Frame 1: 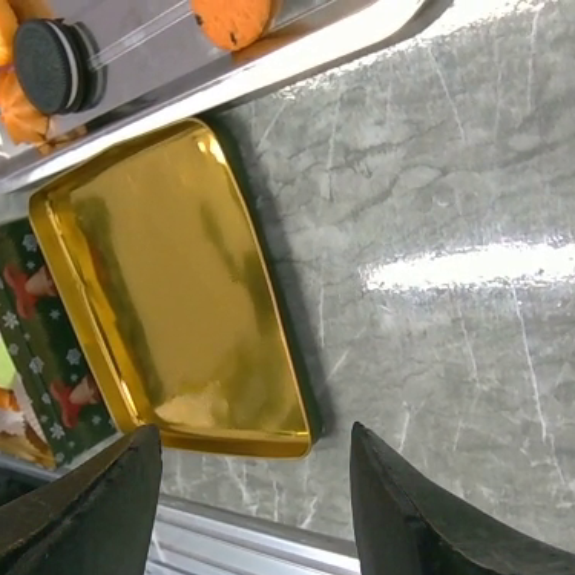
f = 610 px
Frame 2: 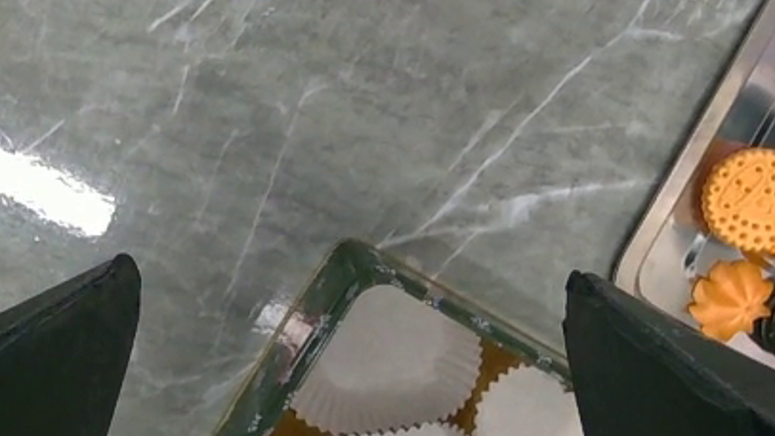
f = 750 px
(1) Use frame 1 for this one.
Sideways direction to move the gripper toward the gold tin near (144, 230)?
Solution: left
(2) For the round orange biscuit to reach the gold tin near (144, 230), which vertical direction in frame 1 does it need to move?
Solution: down
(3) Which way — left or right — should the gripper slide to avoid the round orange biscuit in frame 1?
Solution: right
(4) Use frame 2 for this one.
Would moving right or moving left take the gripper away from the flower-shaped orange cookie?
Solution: left
